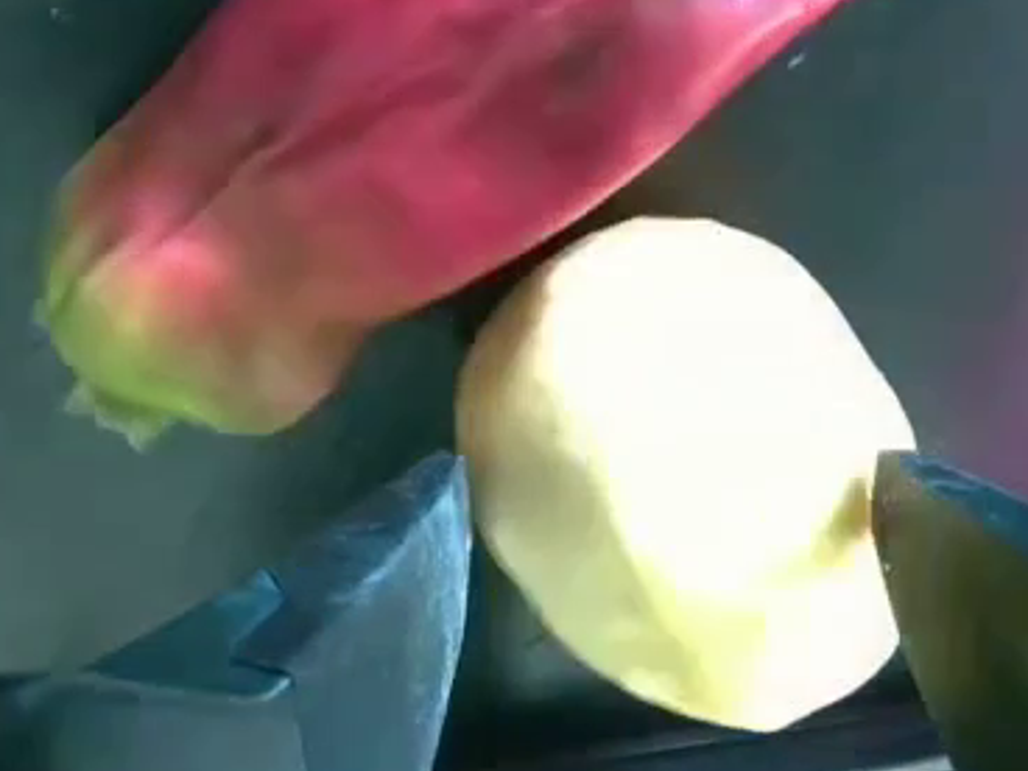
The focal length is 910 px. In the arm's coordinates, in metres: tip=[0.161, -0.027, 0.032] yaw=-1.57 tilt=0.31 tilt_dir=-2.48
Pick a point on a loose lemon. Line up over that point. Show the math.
Loose lemon: pixel (677, 501)
Where the gripper would land: (689, 490)
Gap right in the image ~ -0.002 m
Gap up in the image ~ 0.001 m
Image right, in the arm's axes = (cos(yaw), sin(yaw)) = (cos(-1.57), sin(-1.57)) = (0.001, -1.000)
Image up, in the arm's axes = (-sin(yaw), cos(yaw)) = (1.000, 0.001)
Move = gap right * image right + gap up * image up = -0.002 * (0.001, -1.000) + 0.001 * (1.000, 0.001) = (0.001, 0.002) m
Goal = tip + move = (0.161, -0.027) + (0.001, 0.002) = (0.162, -0.025) m
Length of the move = sqrt(0.001**2 + 0.002**2) = 0.002 m
Lined up before the move (within 0.02 m)? 0.002 < 0.02, so yes
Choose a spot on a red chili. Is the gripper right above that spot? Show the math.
Red chili: pixel (507, 65)
Where the gripper would land: (689, 490)
Gap right in the image ~ -0.018 m
Gap up in the image ~ 0.050 m
Image right, in the arm's axes = (cos(yaw), sin(yaw)) = (cos(-1.57), sin(-1.57)) = (0.001, -1.000)
Image up, in the arm's axes = (-sin(yaw), cos(yaw)) = (1.000, 0.001)
Move = gap right * image right + gap up * image up = -0.018 * (0.001, -1.000) + 0.050 * (1.000, 0.001) = (0.050, 0.018) m
Goal = tip + move = (0.161, -0.027) + (0.050, 0.018) = (0.211, -0.009) m
Length of the move = sqrt(0.050**2 + 0.018**2) = 0.053 m
Lined up (within 0.02 m)? 0.053 >= 0.02, so no
